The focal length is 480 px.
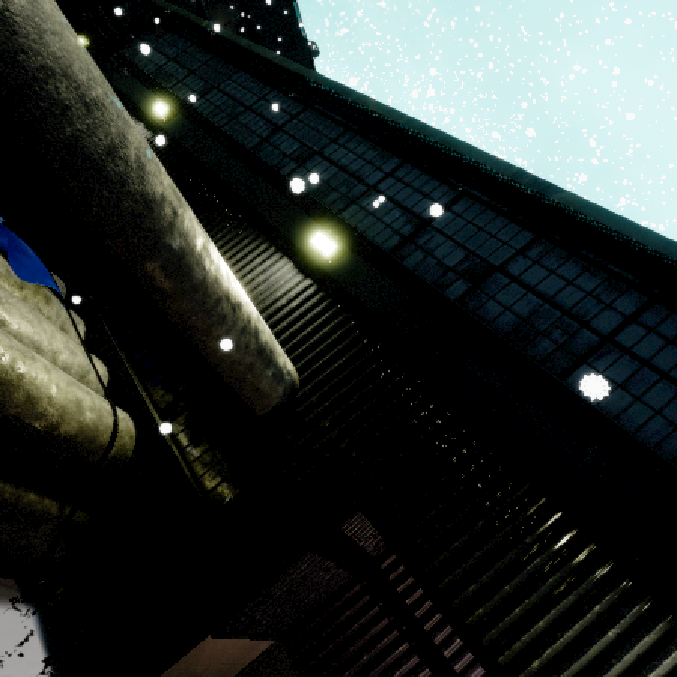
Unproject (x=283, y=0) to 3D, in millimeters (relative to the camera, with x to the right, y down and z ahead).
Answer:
(-2584, -15156, 21722)

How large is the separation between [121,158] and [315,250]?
13.6ft

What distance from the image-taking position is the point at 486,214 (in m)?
6.69

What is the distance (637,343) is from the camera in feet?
17.4

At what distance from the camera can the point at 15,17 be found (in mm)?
2137

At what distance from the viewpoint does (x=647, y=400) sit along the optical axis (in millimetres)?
4990

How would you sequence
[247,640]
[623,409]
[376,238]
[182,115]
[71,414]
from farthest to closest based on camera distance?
[182,115]
[376,238]
[247,640]
[623,409]
[71,414]

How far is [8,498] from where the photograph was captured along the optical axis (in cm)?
426

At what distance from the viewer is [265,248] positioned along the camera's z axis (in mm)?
7161

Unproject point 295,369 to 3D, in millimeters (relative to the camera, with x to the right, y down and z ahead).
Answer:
(-560, 385, 5926)

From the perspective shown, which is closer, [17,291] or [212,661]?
[212,661]

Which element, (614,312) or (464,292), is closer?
(614,312)

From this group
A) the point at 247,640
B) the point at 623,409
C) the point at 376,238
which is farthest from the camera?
the point at 376,238

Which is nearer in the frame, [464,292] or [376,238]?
[464,292]

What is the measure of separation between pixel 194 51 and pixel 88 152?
1093 cm

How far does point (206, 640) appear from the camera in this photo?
4.58m

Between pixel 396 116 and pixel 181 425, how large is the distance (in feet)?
18.8

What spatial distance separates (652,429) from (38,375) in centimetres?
585

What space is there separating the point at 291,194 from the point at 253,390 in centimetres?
394

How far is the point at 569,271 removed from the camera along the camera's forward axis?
5943mm

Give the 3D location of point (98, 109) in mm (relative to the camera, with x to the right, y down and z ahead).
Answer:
(-1378, -1309, 2636)

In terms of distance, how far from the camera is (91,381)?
595cm

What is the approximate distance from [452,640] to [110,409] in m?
4.88
